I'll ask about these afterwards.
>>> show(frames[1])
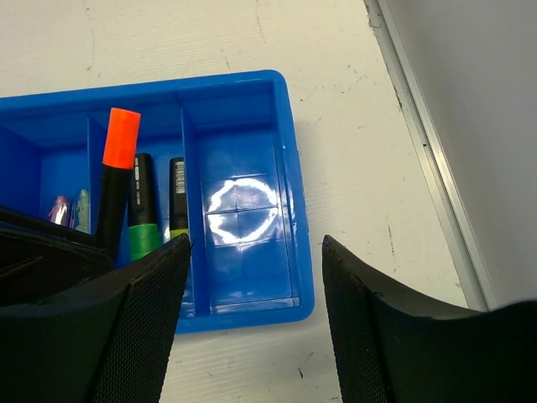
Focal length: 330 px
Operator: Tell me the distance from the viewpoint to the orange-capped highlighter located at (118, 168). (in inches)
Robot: roughly 7.3 in
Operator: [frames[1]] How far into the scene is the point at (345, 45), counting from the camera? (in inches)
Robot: roughly 14.4 in
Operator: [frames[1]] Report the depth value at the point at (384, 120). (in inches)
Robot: roughly 13.7 in
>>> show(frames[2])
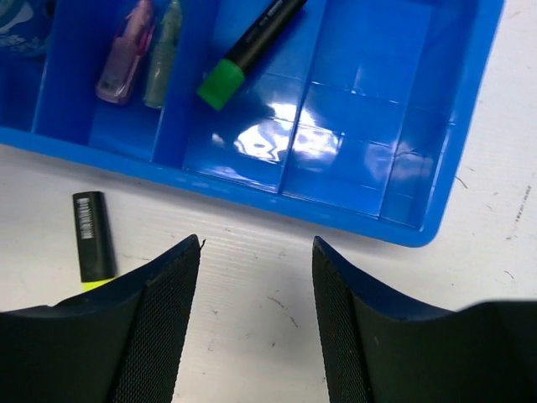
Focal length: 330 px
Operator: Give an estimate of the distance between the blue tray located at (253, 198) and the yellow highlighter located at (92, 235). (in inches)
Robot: roughly 6.2 in
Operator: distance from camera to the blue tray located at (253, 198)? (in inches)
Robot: roughly 7.2 in
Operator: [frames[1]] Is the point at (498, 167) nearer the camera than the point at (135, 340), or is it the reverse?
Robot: the point at (135, 340)
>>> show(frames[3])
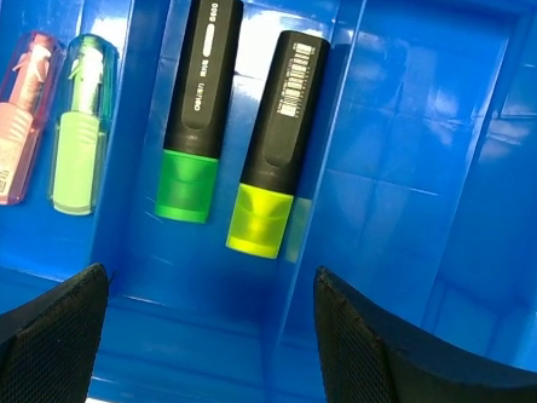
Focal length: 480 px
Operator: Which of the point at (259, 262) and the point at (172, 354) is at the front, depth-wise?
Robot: the point at (172, 354)
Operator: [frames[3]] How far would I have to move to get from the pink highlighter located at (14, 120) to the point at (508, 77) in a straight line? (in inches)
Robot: roughly 9.1 in
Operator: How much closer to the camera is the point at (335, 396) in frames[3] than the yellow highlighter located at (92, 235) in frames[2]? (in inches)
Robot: 5.7 in
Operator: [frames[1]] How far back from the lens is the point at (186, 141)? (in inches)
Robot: roughly 11.5 in
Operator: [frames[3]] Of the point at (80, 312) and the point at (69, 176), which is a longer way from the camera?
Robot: the point at (69, 176)
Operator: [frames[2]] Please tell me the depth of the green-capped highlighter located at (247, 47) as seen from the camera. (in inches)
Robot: roughly 9.4 in
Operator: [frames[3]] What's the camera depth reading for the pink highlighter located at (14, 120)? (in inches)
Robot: roughly 8.5 in
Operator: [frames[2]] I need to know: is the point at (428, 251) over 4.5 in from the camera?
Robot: yes
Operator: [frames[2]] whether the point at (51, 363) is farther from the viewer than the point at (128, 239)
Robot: no
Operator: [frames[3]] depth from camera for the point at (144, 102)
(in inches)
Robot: roughly 8.6 in
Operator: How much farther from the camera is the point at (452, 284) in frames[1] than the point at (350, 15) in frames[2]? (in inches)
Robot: 2.6 in
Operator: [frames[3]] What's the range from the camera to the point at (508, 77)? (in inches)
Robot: roughly 9.0 in
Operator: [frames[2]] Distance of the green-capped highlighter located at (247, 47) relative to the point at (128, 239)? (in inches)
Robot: roughly 7.1 in
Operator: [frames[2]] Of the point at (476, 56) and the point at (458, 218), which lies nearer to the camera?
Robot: the point at (476, 56)
